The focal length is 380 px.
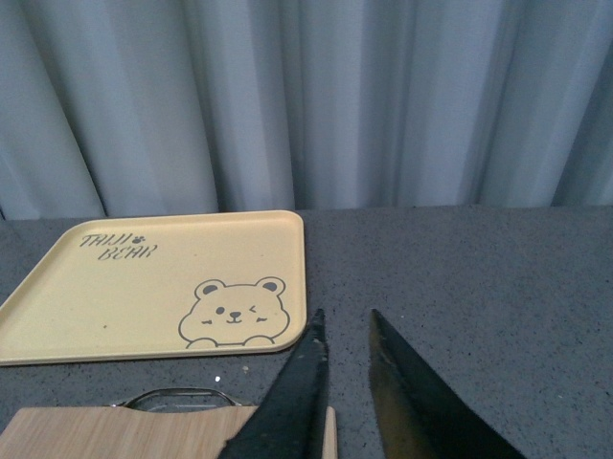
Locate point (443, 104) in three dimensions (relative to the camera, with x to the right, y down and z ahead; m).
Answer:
(0.174, -0.165, 0.482)

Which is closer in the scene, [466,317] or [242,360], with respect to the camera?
[242,360]

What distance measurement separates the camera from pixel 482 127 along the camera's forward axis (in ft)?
1.631

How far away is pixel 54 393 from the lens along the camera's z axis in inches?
12.48

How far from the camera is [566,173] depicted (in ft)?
1.755

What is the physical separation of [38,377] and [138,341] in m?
0.085

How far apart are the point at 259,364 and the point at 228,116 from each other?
0.311 m

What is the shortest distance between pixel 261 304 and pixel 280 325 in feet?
0.119

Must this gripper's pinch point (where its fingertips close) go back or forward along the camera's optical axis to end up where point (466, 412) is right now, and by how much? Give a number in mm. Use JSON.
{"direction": "back", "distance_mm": 35}

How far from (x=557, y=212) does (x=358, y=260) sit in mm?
296

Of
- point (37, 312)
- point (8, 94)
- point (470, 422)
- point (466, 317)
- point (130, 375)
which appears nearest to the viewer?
point (470, 422)

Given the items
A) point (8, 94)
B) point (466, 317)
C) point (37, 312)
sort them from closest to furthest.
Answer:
1. point (466, 317)
2. point (37, 312)
3. point (8, 94)

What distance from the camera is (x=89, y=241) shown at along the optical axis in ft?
1.654

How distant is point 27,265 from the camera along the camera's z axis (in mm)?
471

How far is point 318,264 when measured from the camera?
17.53 inches

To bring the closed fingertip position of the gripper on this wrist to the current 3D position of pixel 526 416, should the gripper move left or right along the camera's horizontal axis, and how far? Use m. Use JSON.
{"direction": "right", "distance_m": 0.156}

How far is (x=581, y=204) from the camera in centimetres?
55.3

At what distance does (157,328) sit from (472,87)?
0.448 metres

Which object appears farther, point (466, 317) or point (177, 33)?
point (177, 33)

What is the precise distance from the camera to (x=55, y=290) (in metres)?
0.425

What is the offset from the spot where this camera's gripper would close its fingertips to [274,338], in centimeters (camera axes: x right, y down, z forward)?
(-3.8, 7.3, 25.0)

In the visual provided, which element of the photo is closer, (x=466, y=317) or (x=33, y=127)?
(x=466, y=317)

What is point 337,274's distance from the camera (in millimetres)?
428

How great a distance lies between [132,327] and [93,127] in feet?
0.885

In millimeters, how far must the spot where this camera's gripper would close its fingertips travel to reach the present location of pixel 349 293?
306

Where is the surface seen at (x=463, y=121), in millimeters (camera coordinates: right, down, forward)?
(200, -144, 486)

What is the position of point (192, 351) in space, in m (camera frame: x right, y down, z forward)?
(-0.100, 0.102, 0.332)
